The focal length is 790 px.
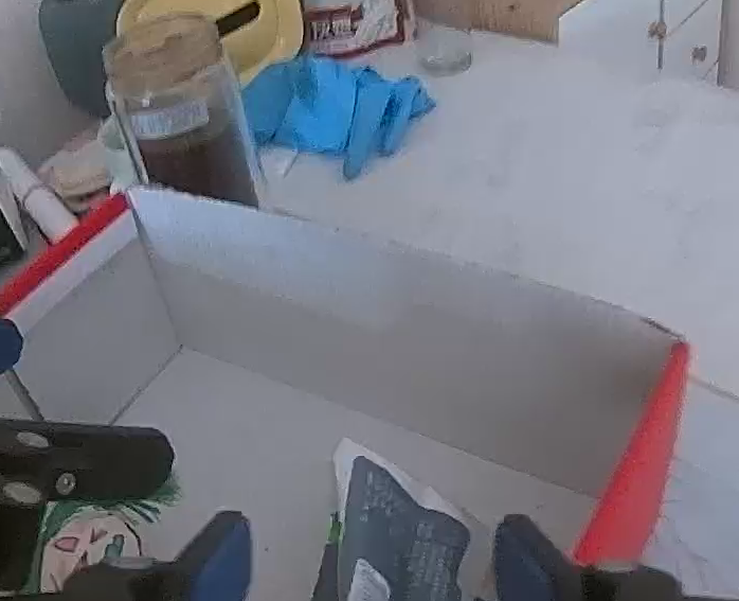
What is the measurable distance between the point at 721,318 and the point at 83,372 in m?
0.34

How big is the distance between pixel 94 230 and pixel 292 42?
14.18 inches

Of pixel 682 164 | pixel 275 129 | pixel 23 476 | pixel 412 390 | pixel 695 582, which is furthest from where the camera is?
pixel 275 129

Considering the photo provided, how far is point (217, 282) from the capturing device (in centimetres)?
38.4

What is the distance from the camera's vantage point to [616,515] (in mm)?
213

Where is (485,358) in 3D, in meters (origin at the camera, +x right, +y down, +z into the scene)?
(0.046, 0.023, 0.310)

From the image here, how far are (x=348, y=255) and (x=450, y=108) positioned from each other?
0.33 meters

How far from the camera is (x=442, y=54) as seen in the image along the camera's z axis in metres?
0.65

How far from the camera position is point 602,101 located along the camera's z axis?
588mm

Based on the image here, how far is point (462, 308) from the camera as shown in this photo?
30.2cm

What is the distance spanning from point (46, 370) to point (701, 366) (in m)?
0.33

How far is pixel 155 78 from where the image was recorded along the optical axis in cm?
33.6

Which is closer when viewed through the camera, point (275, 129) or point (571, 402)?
point (571, 402)

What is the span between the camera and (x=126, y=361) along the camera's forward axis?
40.7 cm

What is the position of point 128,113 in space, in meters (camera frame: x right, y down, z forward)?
(-0.112, -0.088, 0.349)

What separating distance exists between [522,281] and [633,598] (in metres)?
0.20

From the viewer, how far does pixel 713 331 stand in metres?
0.39

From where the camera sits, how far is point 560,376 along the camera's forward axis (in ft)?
0.95

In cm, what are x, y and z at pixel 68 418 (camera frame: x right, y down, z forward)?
(-15.3, 5.8, 37.6)

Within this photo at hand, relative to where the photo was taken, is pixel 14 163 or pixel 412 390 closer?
pixel 412 390

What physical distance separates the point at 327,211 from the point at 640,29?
542 millimetres

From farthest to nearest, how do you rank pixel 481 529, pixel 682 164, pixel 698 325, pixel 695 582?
pixel 682 164
pixel 698 325
pixel 481 529
pixel 695 582
